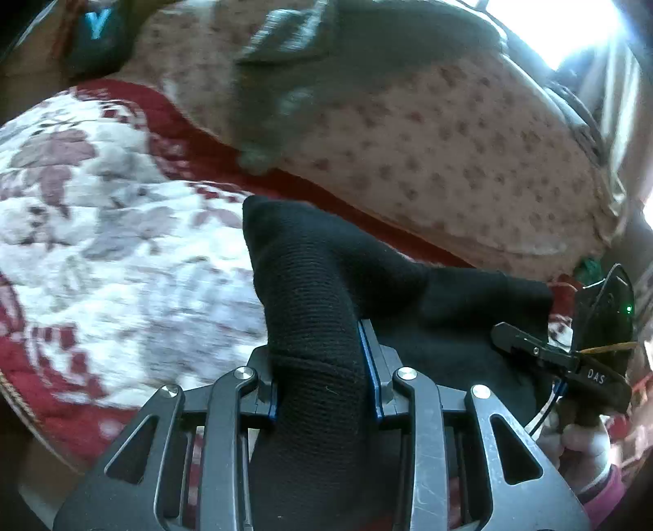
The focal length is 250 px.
1. How far does the camera sit from the black knit pants at pixel (x=310, y=294)? Tell me briefly.
Close to 9.1cm.
2. Depth of the spot at pixel (x=457, y=157) from the viewer? Tell me briefly.
Roughly 44.7cm from the viewpoint.
3. What's the distance from my viewpoint to the beige spotted blanket at pixel (x=449, y=135)? Tell me briefly.
It's roughly 43.4cm from the lens.
